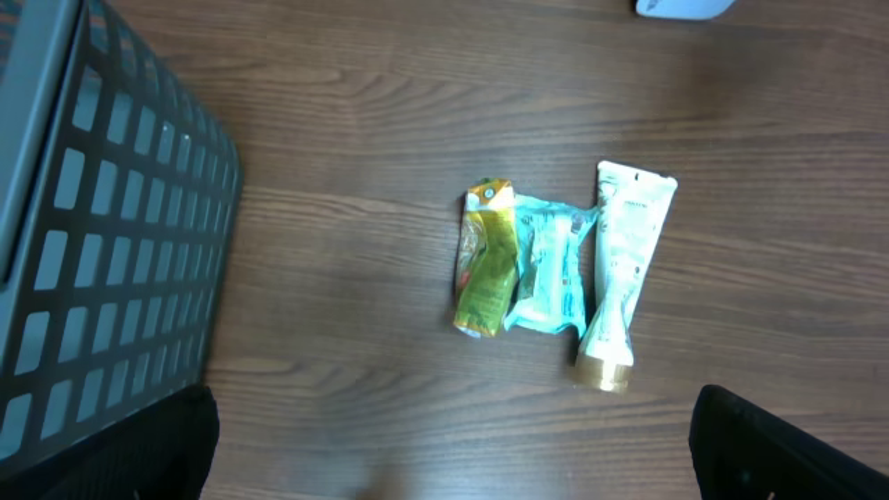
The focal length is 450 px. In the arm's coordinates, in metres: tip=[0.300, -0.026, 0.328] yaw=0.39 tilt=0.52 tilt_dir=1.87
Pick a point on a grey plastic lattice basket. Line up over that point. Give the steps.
Grey plastic lattice basket: at (121, 175)
Spot straight below the gripper: (426, 308)
Offset right in the picture ≈ -0.159 m
Offset up in the picture ≈ 0.079 m
Picture right, in the arm's axes = (cos(yaw), sin(yaw)) = (cos(0.39), sin(0.39)) = (0.925, 0.380)
Picture up, in the arm's axes = (-sin(yaw), cos(yaw)) = (-0.380, 0.925)
Move = offset right × picture right + offset up × picture up = -0.159 × (0.925, 0.380) + 0.079 × (-0.380, 0.925) = (-0.177, 0.013) m
New position = tip + move = (0.300, -0.026) + (-0.177, 0.013) = (0.123, -0.013) m
Distance to move = √((-0.177)² + 0.013²) = 0.177 m
Lined up to begin with (within 0.02 m)? 0.177 ≥ 0.02, so no
